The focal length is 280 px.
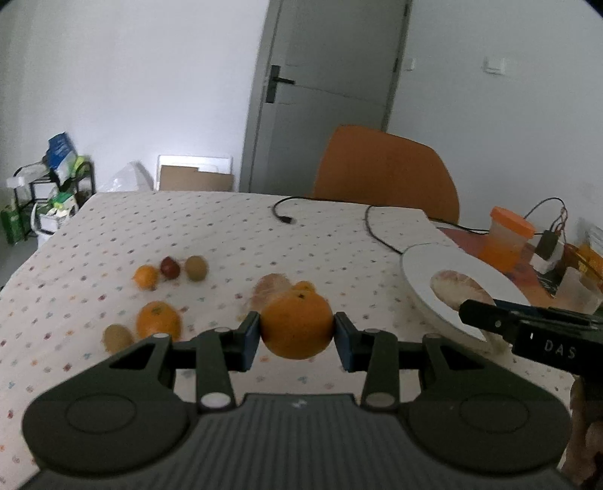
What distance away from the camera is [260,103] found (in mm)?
1481

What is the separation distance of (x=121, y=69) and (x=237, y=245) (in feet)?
5.52

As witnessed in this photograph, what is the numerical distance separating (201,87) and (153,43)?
1.487 feet

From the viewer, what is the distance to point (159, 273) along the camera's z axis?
0.935 feet

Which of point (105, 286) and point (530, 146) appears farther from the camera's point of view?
point (530, 146)

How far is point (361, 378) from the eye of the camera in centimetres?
21.5

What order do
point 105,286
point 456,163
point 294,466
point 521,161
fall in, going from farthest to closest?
1. point 456,163
2. point 521,161
3. point 105,286
4. point 294,466

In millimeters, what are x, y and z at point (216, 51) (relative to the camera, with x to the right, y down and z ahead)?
(-485, -1165, 1272)

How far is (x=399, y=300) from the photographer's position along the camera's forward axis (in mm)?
318

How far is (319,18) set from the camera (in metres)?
1.25

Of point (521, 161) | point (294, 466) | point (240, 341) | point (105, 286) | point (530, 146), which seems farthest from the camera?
point (521, 161)

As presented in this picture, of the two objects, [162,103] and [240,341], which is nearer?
[240,341]

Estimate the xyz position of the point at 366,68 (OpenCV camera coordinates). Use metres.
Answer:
(0.424, -1.165, 1.474)

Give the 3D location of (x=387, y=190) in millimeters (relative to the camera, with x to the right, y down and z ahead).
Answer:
(265, -188, 810)

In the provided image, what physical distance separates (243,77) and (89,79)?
3.345 ft

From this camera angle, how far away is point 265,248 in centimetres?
37.0

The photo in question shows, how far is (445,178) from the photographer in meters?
0.78

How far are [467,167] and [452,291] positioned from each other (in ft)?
3.71

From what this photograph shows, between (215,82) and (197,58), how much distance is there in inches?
7.86

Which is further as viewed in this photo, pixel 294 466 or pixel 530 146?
pixel 530 146

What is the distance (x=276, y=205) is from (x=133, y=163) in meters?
1.50

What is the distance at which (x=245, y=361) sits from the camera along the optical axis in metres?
0.10

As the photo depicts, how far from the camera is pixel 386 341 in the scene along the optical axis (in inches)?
3.80
